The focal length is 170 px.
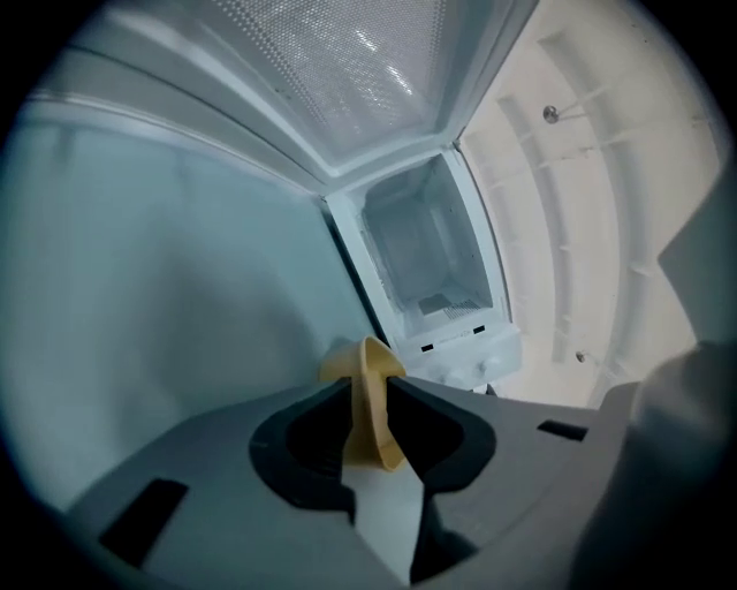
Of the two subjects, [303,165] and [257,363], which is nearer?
[257,363]

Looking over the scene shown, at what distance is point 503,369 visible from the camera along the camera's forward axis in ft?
0.864

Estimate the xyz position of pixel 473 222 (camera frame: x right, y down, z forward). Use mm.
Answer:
(165, -112, 242)

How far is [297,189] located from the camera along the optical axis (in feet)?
0.643

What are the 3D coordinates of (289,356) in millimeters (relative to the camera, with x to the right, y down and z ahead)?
(-59, 47, 118)

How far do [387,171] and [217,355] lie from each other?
11.73 inches

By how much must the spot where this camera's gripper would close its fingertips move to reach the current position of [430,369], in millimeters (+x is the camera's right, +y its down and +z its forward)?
(97, 79, 172)

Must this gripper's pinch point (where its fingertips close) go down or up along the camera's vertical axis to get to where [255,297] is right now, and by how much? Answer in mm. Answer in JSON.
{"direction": "up", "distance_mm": 50}

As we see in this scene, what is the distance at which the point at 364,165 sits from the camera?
0.204 meters

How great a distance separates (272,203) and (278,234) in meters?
0.038

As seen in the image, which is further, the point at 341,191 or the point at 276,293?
the point at 341,191

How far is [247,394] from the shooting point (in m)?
0.075

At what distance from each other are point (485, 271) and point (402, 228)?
29.9 cm

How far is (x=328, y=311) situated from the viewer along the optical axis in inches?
7.75

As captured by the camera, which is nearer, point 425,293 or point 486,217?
point 486,217

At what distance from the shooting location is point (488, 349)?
0.260 metres

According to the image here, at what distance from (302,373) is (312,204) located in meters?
0.249

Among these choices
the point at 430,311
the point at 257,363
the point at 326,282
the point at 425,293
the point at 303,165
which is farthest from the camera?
the point at 425,293

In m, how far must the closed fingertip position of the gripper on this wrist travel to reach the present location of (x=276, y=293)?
0.099

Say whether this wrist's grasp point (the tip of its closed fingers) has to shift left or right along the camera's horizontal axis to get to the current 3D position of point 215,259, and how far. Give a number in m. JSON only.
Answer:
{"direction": "left", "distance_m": 0.100}

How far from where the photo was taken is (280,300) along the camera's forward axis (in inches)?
5.12

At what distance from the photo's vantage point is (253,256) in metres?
0.116

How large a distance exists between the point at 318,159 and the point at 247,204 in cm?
9.7

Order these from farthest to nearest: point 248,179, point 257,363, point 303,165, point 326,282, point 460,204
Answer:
point 460,204 → point 326,282 → point 303,165 → point 248,179 → point 257,363

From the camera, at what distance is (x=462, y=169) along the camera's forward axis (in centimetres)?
22.1

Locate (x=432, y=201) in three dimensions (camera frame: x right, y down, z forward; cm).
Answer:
(16.2, -24.0, 40.8)

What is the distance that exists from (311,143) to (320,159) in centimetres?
2.9
